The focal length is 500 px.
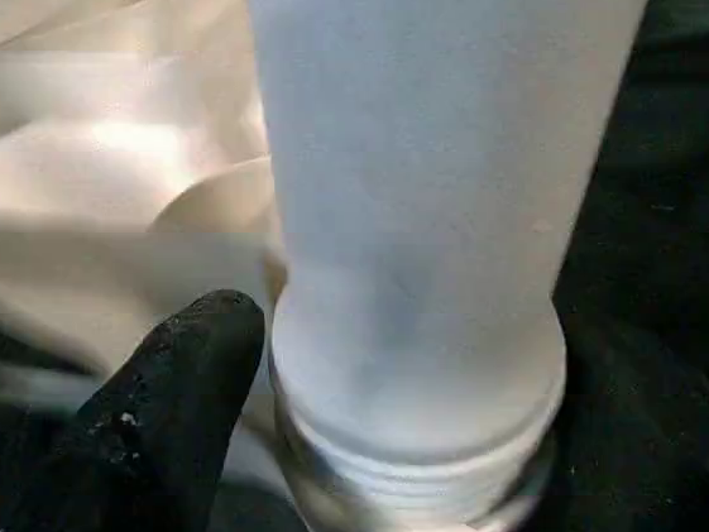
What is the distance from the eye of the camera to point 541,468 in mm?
80

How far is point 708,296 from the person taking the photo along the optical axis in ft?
0.571

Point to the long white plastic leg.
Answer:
(418, 224)

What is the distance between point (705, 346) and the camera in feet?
0.521

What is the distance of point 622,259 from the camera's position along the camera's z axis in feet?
0.623

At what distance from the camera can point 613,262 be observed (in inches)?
7.45

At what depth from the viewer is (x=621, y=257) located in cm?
19.1

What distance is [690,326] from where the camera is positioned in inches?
6.49

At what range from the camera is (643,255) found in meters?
0.190
